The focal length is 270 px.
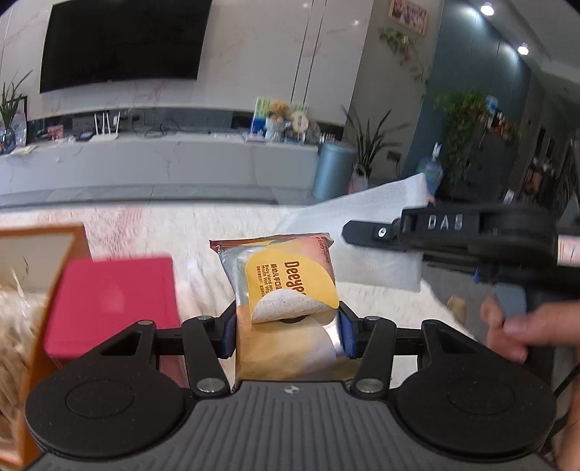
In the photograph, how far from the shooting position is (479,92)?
2033 millimetres

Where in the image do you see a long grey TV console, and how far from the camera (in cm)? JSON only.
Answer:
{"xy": [163, 159], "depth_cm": 146.9}

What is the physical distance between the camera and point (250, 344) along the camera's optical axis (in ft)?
0.389

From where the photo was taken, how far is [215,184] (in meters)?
1.674

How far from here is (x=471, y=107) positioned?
1968 millimetres

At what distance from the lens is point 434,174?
2211 millimetres

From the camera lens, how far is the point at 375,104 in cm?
194.5

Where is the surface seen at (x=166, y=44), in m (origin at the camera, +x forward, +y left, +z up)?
(1.183, 0.755, 1.205)

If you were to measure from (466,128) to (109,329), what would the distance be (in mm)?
2884

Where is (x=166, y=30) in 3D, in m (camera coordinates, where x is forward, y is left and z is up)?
(1.125, 0.751, 1.283)

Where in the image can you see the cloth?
(388,267)

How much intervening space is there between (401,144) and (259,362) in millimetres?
2541

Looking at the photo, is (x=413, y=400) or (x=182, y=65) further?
(x=182, y=65)

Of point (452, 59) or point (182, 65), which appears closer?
point (182, 65)

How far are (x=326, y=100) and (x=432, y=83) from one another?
1114mm

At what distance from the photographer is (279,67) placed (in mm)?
1582

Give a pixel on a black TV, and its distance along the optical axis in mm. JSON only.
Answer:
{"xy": [120, 40], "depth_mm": 1046}

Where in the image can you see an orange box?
(40, 326)

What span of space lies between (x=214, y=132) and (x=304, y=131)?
633 mm

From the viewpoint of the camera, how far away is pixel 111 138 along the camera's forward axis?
4.310ft

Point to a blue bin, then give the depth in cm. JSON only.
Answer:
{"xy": [332, 170], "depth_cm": 166.6}
